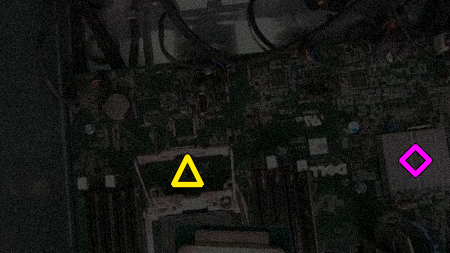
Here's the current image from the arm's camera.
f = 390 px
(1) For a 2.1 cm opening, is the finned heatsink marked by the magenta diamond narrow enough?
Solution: No
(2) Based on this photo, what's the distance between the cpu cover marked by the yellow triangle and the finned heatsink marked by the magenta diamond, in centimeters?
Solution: 15.9 cm
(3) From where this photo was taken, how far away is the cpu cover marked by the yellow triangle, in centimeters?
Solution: 28.9 cm
